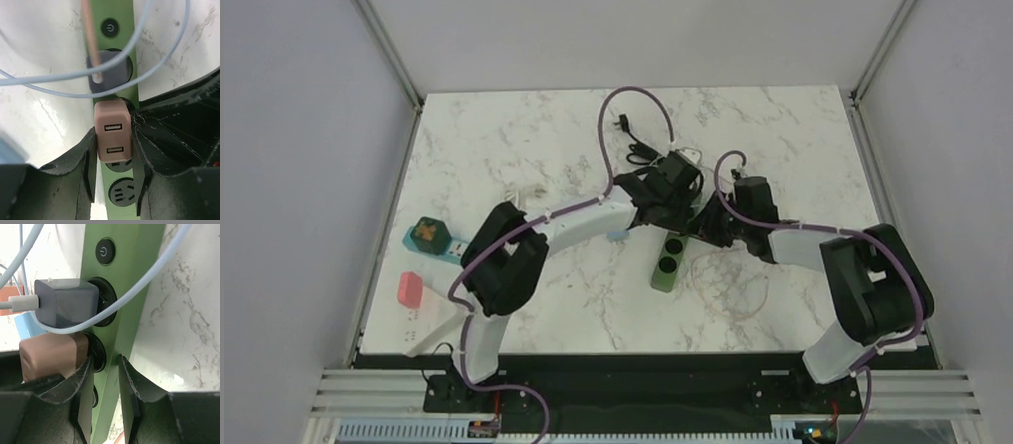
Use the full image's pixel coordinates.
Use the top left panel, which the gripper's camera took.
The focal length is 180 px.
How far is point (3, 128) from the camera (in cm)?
19.3
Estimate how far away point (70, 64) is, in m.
0.189
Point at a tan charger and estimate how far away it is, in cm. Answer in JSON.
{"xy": [112, 133], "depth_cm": 12.9}
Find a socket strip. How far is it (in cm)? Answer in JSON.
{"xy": [123, 13], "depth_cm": 14.9}
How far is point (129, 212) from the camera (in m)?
0.204
